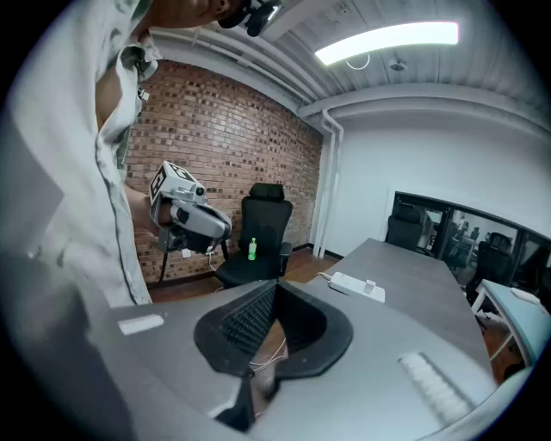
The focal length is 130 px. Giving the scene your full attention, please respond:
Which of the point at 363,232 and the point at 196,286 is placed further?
the point at 363,232

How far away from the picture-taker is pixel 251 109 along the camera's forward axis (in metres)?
1.223

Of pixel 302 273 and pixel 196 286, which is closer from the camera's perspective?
pixel 196 286

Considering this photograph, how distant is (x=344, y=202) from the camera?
1911 mm

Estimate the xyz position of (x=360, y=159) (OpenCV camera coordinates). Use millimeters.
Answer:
(1276, -890, 1693)

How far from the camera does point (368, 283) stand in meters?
0.369

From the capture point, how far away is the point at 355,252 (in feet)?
2.555

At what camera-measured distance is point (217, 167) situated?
1.177 meters

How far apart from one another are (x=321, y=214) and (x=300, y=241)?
2.108ft

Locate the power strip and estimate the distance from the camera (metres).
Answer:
[357, 285], 0.411 metres

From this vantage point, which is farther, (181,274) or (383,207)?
(383,207)

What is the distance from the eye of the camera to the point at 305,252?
2.280m

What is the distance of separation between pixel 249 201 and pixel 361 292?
3.603 ft

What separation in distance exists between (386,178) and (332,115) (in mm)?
1176

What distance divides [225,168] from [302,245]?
6.155 ft

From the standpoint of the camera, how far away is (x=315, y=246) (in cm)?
215.9

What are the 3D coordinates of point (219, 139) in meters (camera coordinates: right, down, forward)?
(-0.562, -0.782, 1.115)

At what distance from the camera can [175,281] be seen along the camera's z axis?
1.090 metres
